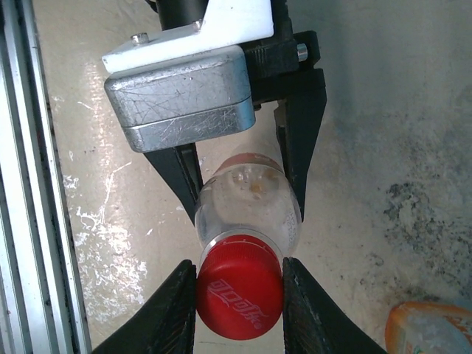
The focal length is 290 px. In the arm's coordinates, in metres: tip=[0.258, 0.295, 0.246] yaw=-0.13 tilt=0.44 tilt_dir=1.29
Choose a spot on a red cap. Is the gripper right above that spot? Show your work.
Red cap: at (240, 285)
Where the gripper would land: (240, 273)
Error right in the picture: about -0.001 m
Error up in the picture: about -0.002 m
Picture right, in the arm's axes = (cos(yaw), sin(yaw)) = (cos(-0.13), sin(-0.13)) = (0.992, -0.130)
Picture up, in the arm's axes = (-sin(yaw), cos(yaw)) = (0.130, 0.992)
Move = error right * picture right + error up * picture up = -0.001 * (0.992, -0.130) + (-0.002) * (0.130, 0.992) = (-0.001, -0.002) m
Goal = tip + move = (0.258, 0.295) + (-0.001, -0.002) = (0.257, 0.293) m
Distance to move = sqrt((-0.001)^2 + (-0.002)^2) = 0.002 m
Lined up (within 0.02 m)? 0.002 < 0.02, so yes
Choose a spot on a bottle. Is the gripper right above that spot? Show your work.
Bottle: at (248, 220)
Where the gripper would land: (240, 273)
Error right in the picture: about 0.005 m
Error up in the picture: about 0.012 m
Picture right, in the arm's axes = (cos(yaw), sin(yaw)) = (cos(-0.13), sin(-0.13)) = (0.992, -0.130)
Picture up, in the arm's axes = (-sin(yaw), cos(yaw)) = (0.130, 0.992)
Move = error right * picture right + error up * picture up = 0.005 * (0.992, -0.130) + 0.012 * (0.130, 0.992) = (0.007, 0.011) m
Goal = tip + move = (0.258, 0.295) + (0.007, 0.011) = (0.265, 0.306) m
Distance to move = sqrt(0.007^2 + 0.011^2) = 0.013 m
Lined up (within 0.02 m)? 0.013 < 0.02, so yes
